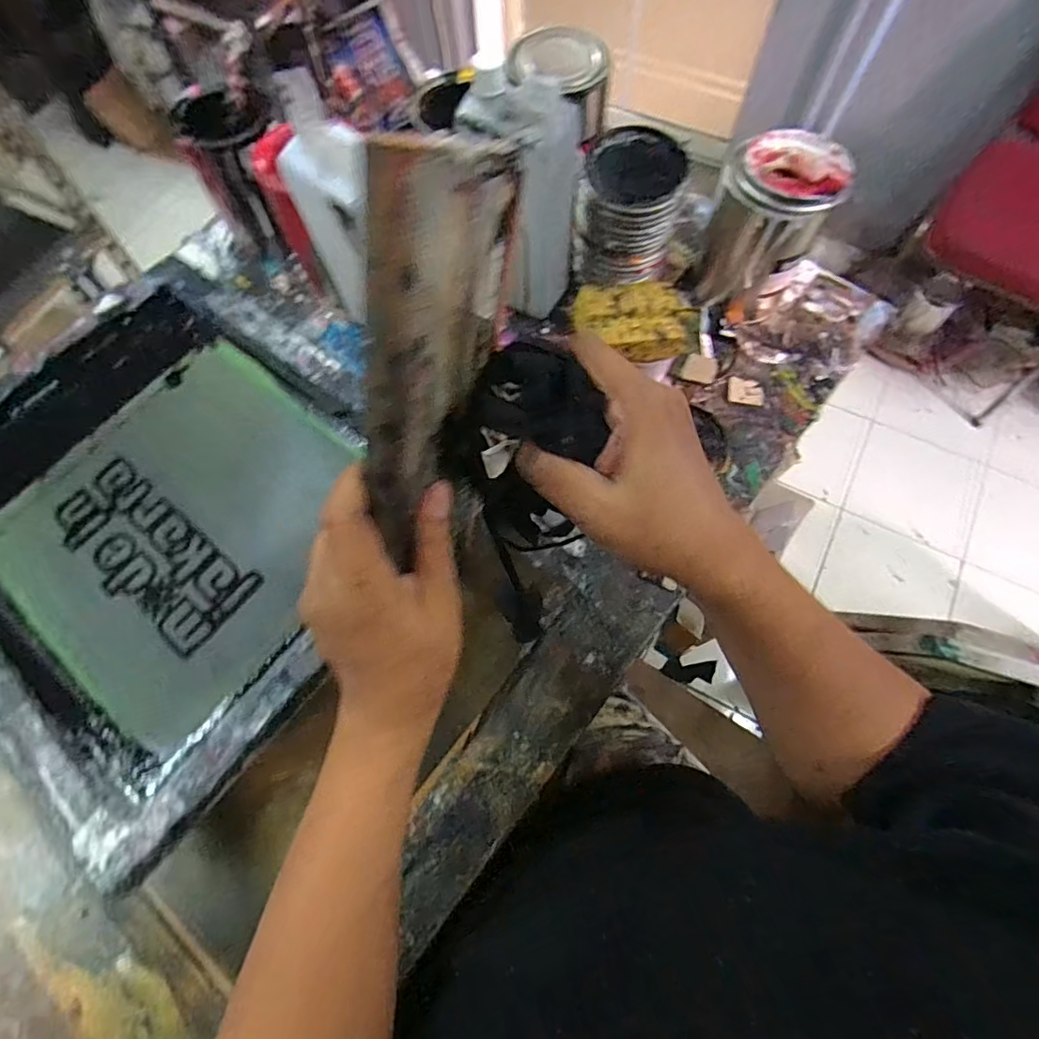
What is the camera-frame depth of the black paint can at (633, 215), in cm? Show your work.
Opposite edges: (646, 125), (614, 285)
Actual span across the view ≈ 16.9 cm
Span in pixels = √((646 − 614)² + (285 − 125)²) = 163 px
Focal length ≈ 540 px
Distance from the camera = focal length × actual span ÷ span in pixels = 540 × 16.9 ÷ 163 = 56.0 cm
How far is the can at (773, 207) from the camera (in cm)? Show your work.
Opposite edges: (821, 135), (698, 304)
Actual span across the view ≈ 21.5 cm
Span in pixels = √((821 − 698)² + (304 − 135)²) = 209 px
Distance from the camera = focal length × actual span ÷ span in pixels = 540 × 21.5 ÷ 209 = 55.6 cm
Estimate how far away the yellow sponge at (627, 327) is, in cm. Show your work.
Opposite edges: (572, 327), (698, 317)
Actual span across the view ≈ 12.3 cm
Span in pixels = √((698 − 572)² + (327 − 317)²) = 126 px
Distance from the camera = focal length × actual span ÷ span in pixels = 540 × 12.3 ÷ 126 = 52.7 cm
